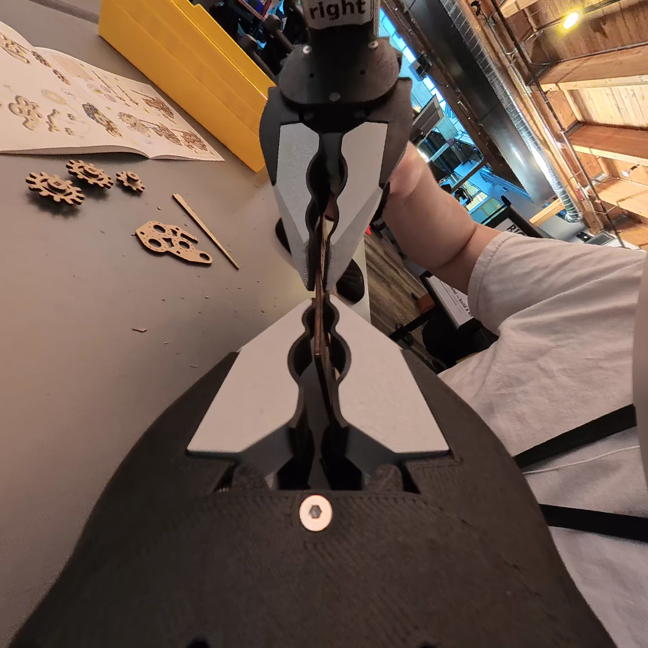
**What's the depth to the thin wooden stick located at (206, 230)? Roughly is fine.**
about 29 cm

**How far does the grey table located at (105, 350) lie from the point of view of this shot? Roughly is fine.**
about 16 cm

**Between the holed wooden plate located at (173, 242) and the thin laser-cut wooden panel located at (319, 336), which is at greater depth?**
the holed wooden plate

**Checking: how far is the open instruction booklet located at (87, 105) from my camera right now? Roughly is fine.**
about 26 cm

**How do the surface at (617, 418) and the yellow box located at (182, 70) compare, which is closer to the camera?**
the surface at (617, 418)

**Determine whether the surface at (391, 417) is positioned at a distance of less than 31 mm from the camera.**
no

